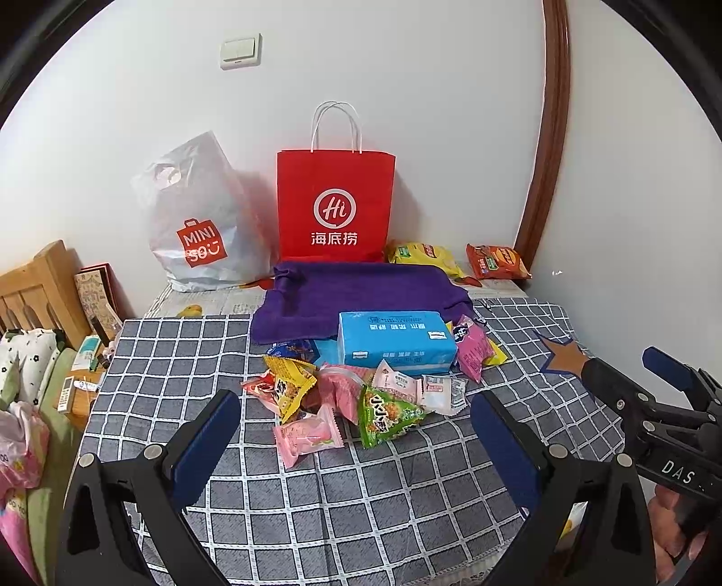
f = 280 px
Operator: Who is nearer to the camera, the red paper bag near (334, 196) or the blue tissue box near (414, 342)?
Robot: The blue tissue box
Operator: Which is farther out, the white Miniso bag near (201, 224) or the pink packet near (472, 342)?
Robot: The white Miniso bag
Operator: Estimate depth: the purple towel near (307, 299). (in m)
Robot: 0.517 m
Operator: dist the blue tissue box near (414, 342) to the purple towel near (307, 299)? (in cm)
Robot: 24.2 cm
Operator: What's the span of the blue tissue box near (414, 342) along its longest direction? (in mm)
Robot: 157 mm
